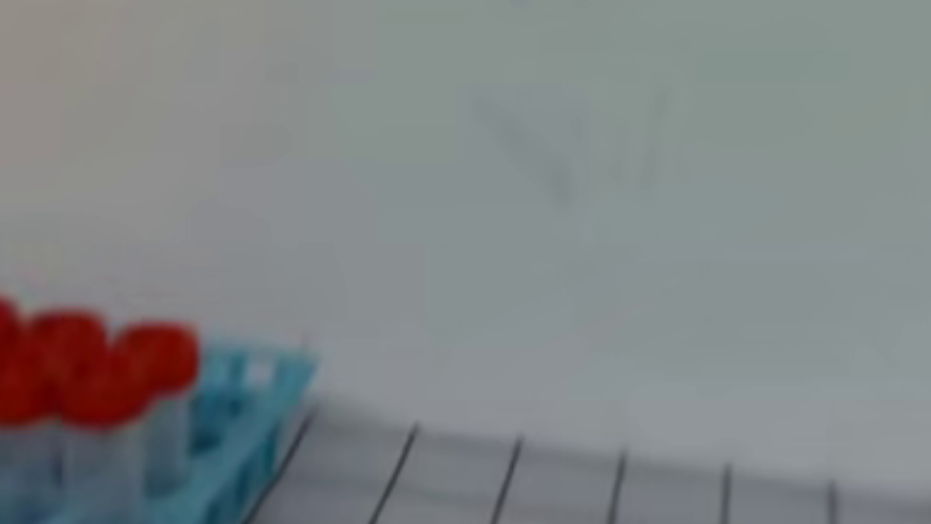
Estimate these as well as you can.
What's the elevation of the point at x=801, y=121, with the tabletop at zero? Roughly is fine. Its height is 7 inches.
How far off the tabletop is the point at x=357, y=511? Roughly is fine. It's 0 inches up.
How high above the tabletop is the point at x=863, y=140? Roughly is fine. It's 6 inches up.
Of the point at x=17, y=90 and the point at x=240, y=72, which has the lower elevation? The point at x=17, y=90 is lower.
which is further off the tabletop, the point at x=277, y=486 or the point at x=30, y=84 It's the point at x=30, y=84.
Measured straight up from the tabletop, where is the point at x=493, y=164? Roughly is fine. It's 5 inches up.
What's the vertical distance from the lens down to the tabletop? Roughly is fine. The camera is at 14 inches.
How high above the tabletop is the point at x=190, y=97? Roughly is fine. Its height is 6 inches.
